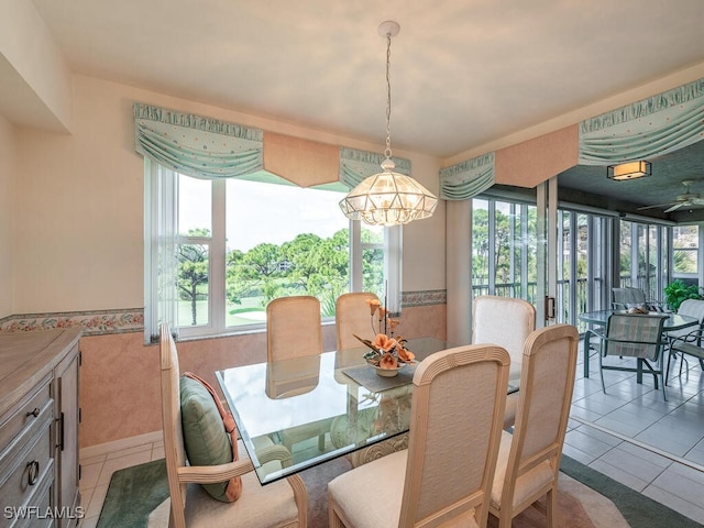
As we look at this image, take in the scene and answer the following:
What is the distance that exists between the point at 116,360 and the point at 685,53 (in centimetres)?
412

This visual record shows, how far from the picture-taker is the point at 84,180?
2.20 meters

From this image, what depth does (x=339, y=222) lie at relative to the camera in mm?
3381

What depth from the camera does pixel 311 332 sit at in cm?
246

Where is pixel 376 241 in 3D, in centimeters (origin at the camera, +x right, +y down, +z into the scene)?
(27, -25, 356)

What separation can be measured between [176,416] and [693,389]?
4.69 meters

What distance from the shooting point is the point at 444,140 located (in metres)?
3.28

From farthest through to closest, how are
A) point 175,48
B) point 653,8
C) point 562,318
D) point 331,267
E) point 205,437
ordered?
point 562,318 → point 331,267 → point 175,48 → point 653,8 → point 205,437

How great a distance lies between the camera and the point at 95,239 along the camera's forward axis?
222 centimetres

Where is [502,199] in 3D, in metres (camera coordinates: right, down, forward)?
(1.65, -0.71, 3.53)

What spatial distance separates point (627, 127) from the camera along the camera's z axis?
224 cm

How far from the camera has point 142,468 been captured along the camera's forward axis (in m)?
2.10

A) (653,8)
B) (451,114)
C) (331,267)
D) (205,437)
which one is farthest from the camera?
(331,267)

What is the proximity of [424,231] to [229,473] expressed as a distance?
123 inches

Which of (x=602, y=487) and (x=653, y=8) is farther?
(x=602, y=487)

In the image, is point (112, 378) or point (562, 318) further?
point (562, 318)

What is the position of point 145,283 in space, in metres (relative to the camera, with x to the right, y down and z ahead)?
(-1.52, 0.14, 2.37)

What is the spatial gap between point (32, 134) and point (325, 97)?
195 centimetres

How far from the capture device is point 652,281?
19.5 feet

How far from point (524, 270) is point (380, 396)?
2320 mm

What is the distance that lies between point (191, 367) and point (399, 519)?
2122 millimetres

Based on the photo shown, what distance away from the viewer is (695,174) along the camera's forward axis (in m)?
3.90
